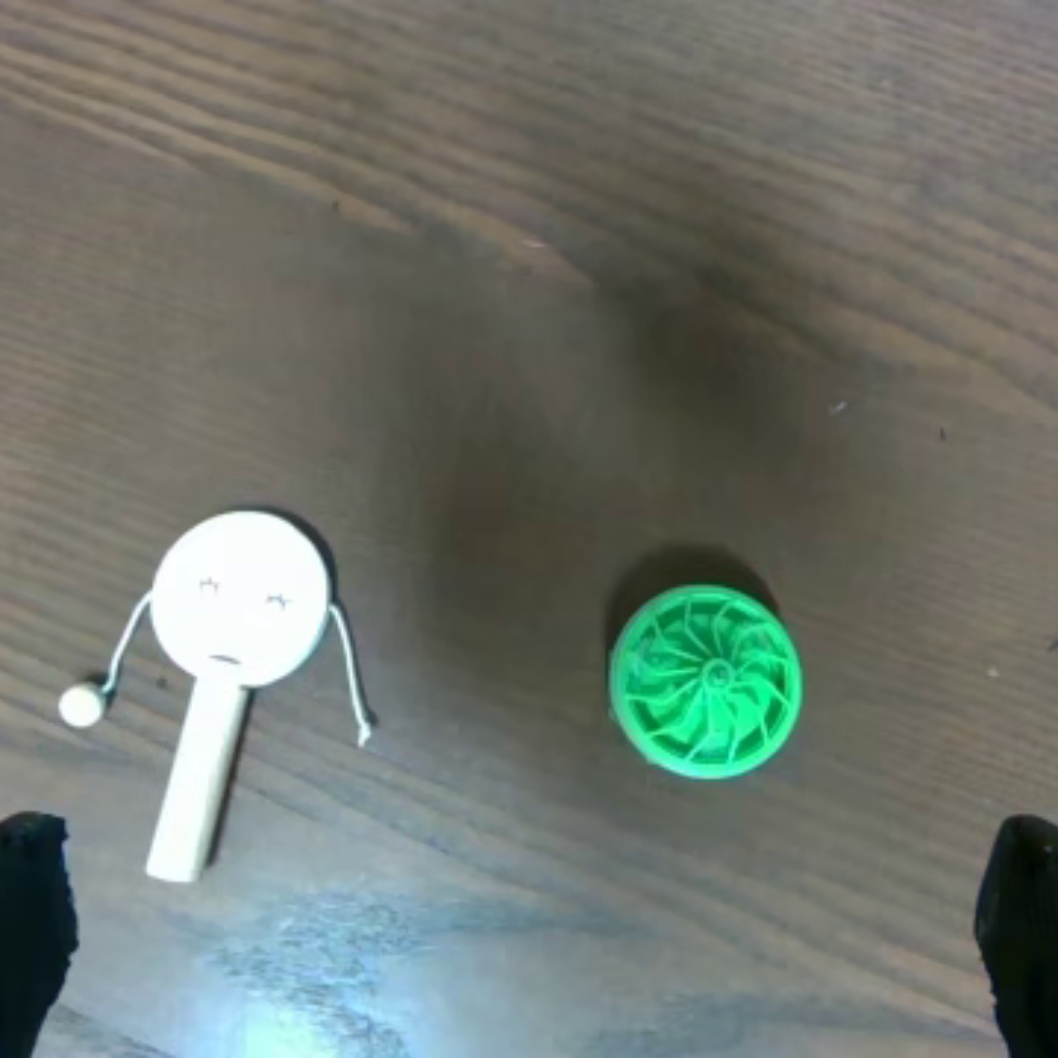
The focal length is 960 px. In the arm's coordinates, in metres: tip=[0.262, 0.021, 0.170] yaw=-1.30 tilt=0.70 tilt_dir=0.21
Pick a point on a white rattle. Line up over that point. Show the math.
White rattle: pixel (242, 598)
Going straight down, the gripper lands at: (477, 804)
Error right in the image ≈ -0.068 m
Error up in the image ≈ 0.056 m
Image right, in the arm's axes = (cos(yaw), sin(yaw)) = (cos(-1.30), sin(-1.30)) = (0.267, -0.964)
Image up, in the arm's axes = (-sin(yaw), cos(yaw)) = (0.964, 0.267)
Move = error right * image right + error up * image up = -0.068 * (0.267, -0.964) + 0.056 * (0.964, 0.267) = (0.036, 0.081) m
Goal = tip + move = (0.262, 0.021) + (0.036, 0.081) = (0.298, 0.102) m
Length of the move = sqrt(0.036^2 + 0.081^2) = 0.089 m
Lined up already (within 0.02 m)? 0.089 >= 0.02, so no
